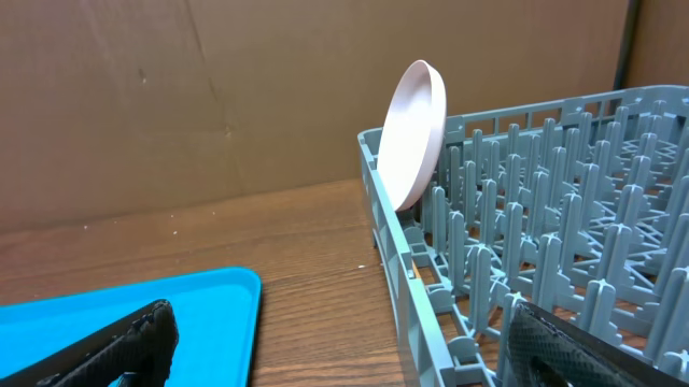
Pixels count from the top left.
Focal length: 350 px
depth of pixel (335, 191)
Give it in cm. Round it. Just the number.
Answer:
60
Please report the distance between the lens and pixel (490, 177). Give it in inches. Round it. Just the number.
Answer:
19
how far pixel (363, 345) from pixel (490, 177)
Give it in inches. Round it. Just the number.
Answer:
12
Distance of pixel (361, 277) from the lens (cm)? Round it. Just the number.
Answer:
39
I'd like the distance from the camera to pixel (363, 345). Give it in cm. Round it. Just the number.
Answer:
31
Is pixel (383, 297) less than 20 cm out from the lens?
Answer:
nope
